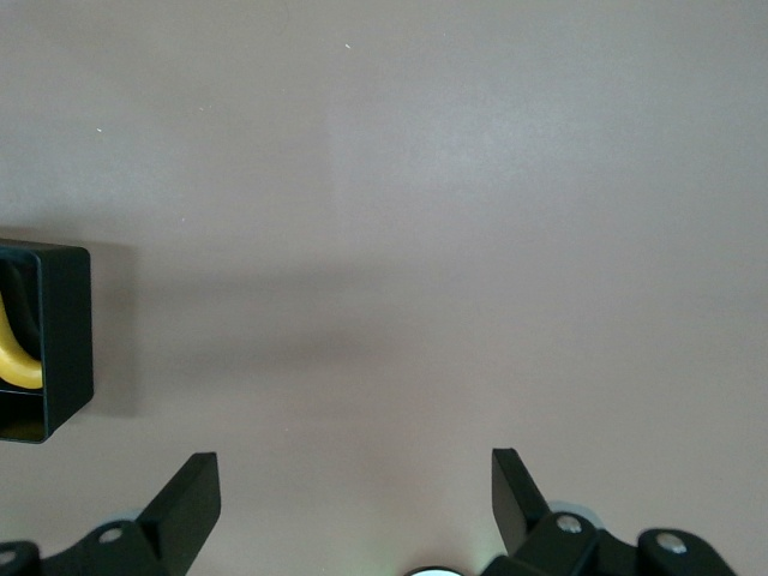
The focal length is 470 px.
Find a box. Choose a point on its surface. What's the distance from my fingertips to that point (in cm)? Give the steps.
Where the fingertips would meet: at (356, 459), depth ≈ 16.4 cm
Box: at (66, 348), depth ≈ 58.0 cm
Forward = object depth - fingertip depth = 58.0 - 16.4 = 41.6 cm
Right of the fingertips ≈ -39.3 cm
Down from the fingertips ≈ 1.4 cm
Total distance = √(forward² + right² + down²) = √(41.6² + (-39.3)² + 1.4²) = 57.2 cm
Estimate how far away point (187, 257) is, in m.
0.62
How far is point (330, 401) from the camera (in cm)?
65.4
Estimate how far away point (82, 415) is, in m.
0.68
